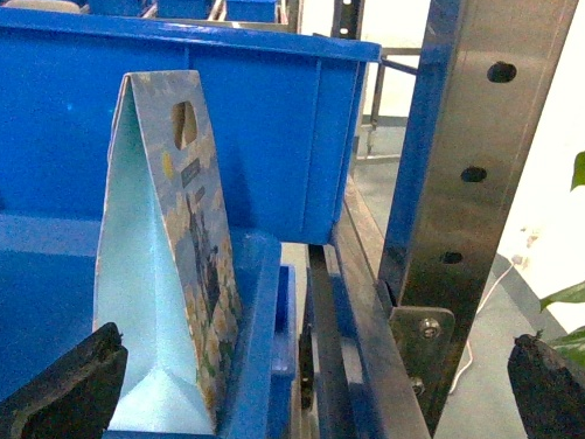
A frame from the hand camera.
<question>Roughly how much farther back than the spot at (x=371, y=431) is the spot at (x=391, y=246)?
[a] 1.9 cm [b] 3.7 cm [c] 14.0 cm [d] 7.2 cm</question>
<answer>[d]</answer>
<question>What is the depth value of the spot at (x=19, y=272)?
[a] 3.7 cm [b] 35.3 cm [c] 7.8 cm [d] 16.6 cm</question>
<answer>[b]</answer>
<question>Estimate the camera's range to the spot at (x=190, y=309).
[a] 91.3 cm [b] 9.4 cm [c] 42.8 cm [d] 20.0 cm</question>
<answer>[d]</answer>
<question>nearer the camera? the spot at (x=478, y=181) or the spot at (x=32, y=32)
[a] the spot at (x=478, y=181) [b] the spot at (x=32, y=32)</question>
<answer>[a]</answer>
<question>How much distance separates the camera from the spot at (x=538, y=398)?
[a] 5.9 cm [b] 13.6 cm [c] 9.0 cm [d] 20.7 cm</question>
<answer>[c]</answer>
